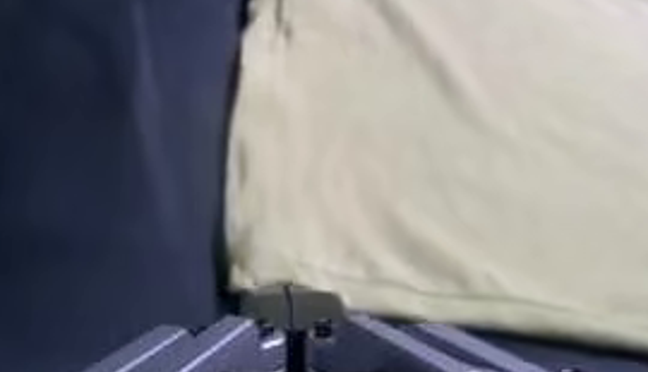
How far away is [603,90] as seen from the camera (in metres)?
0.406

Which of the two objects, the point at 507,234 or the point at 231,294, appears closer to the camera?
the point at 231,294

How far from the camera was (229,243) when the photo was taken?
266 millimetres

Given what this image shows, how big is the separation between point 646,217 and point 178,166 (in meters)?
0.199

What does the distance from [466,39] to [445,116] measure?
0.224 feet

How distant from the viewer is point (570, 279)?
0.306 m

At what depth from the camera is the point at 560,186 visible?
1.122ft

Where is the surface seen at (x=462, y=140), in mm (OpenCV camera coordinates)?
(58, -20, 343)

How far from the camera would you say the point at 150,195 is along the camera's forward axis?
27.1 centimetres

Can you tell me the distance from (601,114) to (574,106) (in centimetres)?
1.4

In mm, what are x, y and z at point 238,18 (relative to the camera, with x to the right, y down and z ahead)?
(-40, -78, 359)

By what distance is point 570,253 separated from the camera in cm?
31.6

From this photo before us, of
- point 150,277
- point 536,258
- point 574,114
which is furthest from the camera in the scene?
point 574,114

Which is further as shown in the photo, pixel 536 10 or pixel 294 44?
pixel 536 10

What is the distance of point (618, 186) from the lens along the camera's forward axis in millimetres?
354

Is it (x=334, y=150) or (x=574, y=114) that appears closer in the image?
(x=334, y=150)

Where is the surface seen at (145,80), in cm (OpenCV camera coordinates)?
(-7.2, -4.2, 30.9)

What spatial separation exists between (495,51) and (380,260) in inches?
6.50

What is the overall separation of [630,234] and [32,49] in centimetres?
25.3

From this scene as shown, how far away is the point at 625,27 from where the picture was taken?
1.523 feet

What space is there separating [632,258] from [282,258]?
0.146m

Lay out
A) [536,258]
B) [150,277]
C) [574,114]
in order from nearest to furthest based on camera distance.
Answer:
[150,277]
[536,258]
[574,114]

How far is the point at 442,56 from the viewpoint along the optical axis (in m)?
0.383
